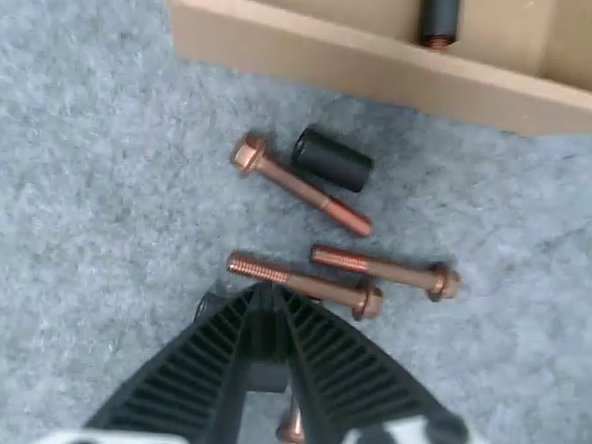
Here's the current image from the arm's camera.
camera to the spot at <191, 318> distance pls
I need it in centimetres. Just the number.
19.2
Assess if the spot at <386, 408> is at a larger distance from the camera than the spot at <58, 372>. Yes or no?
No.
Quick one: depth of the spot at <384, 211>? I need it in centimetres. Just the number.
19.2
From the camera's point of view, which is nearer: the spot at <589, 170> or the spot at <73, 178>?
spot at <73, 178>
How far does the spot at <97, 406> lie from the point of view of this shot? I need it in centimetres. Just the number.
20.0
If you measured straight from the spot at <589, 170> to the spot at <73, 178> with a ruler, what would you get? I need it in centimetres. Just the number.
21.4
